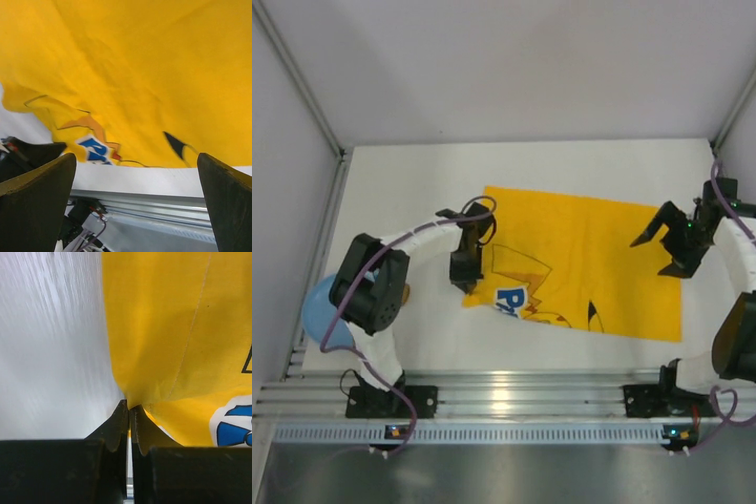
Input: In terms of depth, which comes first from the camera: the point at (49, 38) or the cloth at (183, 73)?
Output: cloth at (183, 73)
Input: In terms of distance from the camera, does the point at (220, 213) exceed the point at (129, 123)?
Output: no
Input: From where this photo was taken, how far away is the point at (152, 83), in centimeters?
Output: 24.4
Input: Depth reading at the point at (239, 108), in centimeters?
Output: 20.5
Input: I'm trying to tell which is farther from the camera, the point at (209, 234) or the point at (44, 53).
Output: point at (209, 234)
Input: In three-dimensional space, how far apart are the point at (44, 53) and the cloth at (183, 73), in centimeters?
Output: 21.0
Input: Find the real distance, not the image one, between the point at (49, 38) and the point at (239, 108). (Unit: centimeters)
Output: 25.7
